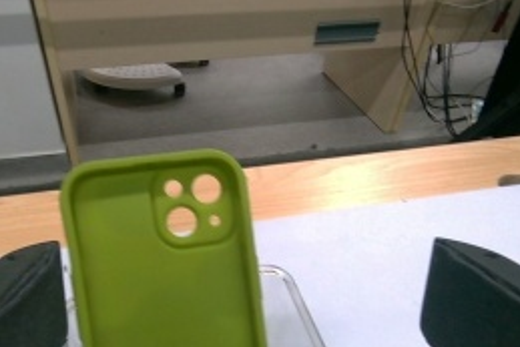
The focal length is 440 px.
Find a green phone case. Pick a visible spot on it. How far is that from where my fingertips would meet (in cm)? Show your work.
Where the fingertips would meet: at (240, 261), depth ≈ 11.2 cm
Green phone case: at (167, 283), depth ≈ 18.3 cm
Forward = object depth - fingertip depth = 18.3 - 11.2 = 7.1 cm
Right of the fingertips ≈ -2.4 cm
Down from the fingertips ≈ 1.4 cm
Straight-line distance = √(forward² + right² + down²) = √(7.1² + (-2.4)² + 1.4²) = 7.6 cm
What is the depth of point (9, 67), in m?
1.171
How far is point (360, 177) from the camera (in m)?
0.407
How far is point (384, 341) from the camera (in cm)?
25.4
